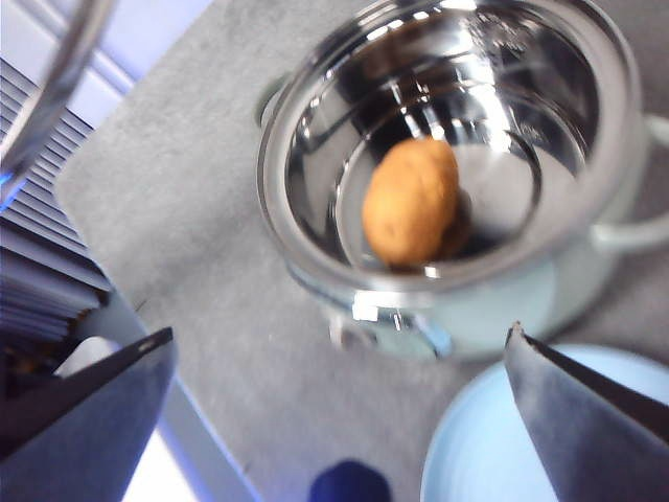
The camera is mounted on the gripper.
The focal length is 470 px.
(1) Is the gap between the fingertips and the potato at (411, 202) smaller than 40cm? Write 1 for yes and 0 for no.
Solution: 1
